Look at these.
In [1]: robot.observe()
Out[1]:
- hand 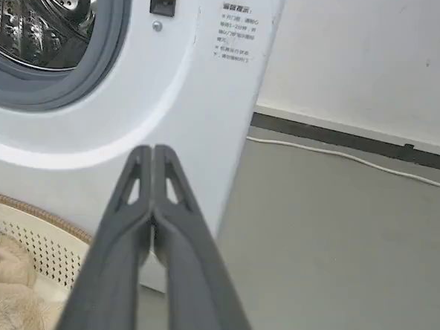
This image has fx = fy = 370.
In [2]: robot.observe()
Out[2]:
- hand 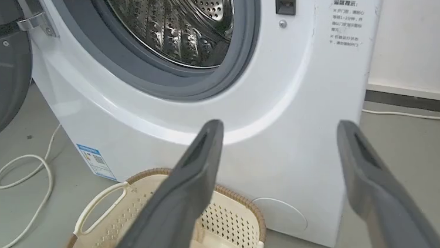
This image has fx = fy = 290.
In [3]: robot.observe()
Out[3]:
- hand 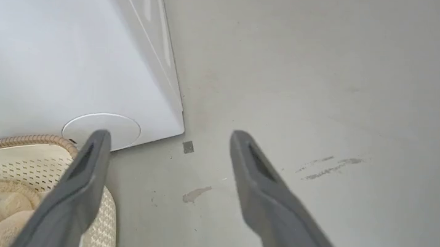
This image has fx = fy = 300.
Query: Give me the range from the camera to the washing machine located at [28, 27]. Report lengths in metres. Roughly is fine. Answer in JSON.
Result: {"result_m": 0.24}
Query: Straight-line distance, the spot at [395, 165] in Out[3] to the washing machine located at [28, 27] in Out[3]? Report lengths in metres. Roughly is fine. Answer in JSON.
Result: {"result_m": 0.47}
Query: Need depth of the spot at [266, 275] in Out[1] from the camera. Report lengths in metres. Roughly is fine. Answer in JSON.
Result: {"result_m": 0.70}
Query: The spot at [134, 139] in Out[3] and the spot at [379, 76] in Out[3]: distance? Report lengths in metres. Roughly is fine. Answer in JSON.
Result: {"result_m": 0.39}
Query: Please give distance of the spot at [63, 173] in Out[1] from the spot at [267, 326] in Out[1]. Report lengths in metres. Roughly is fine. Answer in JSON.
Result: {"result_m": 0.41}
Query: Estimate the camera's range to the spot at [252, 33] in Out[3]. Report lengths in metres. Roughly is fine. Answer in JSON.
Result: {"result_m": 0.60}
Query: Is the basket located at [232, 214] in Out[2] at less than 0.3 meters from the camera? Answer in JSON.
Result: {"result": false}
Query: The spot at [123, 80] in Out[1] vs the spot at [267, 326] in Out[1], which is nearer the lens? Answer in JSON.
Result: {"result": "spot at [123, 80] in Out[1]"}
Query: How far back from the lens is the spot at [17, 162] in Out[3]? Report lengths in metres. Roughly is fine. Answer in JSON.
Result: {"result_m": 0.40}
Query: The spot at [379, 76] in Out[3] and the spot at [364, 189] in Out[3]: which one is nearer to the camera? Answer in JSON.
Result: {"result": "spot at [364, 189] in Out[3]"}
